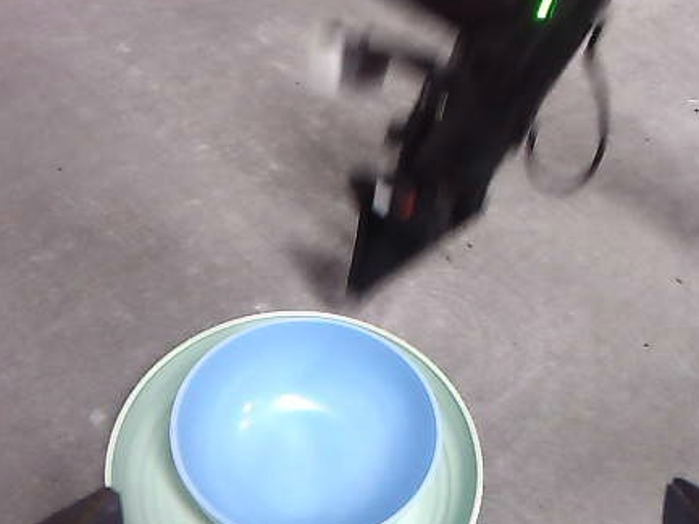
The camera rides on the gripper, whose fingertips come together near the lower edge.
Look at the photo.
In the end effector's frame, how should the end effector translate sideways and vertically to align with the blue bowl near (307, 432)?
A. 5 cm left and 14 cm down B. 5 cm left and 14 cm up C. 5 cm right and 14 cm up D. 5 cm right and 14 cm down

A

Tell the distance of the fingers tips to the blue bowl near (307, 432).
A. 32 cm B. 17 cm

A

